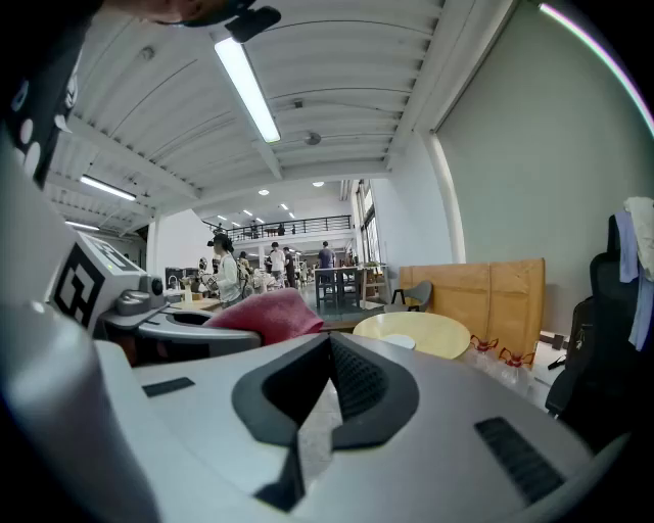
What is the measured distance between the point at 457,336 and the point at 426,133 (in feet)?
7.062

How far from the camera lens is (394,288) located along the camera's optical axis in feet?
8.423

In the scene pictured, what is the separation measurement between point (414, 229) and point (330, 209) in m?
3.463

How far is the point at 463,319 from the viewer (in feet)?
3.480

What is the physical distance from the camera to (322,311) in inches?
111.64

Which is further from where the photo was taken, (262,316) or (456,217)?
(456,217)

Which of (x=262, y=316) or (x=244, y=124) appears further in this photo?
(x=244, y=124)

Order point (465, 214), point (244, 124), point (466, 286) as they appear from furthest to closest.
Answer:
point (244, 124) > point (465, 214) > point (466, 286)

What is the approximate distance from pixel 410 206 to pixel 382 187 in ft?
4.323

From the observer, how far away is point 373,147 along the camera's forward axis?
2180 millimetres

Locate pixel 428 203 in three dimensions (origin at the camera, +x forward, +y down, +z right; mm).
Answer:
(1596, -623, 1177)

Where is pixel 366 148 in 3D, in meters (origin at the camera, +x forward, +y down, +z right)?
(2.209, -1.782, 0.606)

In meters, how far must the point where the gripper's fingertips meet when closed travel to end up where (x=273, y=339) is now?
0.056

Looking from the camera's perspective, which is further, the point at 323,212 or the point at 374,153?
the point at 323,212

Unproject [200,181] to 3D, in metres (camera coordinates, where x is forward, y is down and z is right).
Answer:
(2.326, -1.476, -2.539)

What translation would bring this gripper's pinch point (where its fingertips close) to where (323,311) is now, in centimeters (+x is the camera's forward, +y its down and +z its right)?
(272.5, 99.7, -11.2)

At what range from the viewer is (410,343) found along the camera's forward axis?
58.1 centimetres

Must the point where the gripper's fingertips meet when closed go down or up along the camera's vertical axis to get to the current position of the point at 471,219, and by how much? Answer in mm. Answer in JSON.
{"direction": "up", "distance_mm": 405}

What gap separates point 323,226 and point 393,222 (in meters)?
2.771

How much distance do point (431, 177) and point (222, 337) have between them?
2051 mm

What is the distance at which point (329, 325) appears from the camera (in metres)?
2.245

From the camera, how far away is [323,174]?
99.03 inches

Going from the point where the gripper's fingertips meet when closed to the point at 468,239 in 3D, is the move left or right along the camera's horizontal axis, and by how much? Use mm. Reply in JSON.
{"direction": "right", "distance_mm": 1366}

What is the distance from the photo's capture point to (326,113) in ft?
4.939

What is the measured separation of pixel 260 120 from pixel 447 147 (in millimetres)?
2002

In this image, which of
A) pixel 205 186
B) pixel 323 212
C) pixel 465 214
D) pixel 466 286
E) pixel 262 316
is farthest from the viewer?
pixel 323 212

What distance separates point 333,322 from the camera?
2327 millimetres
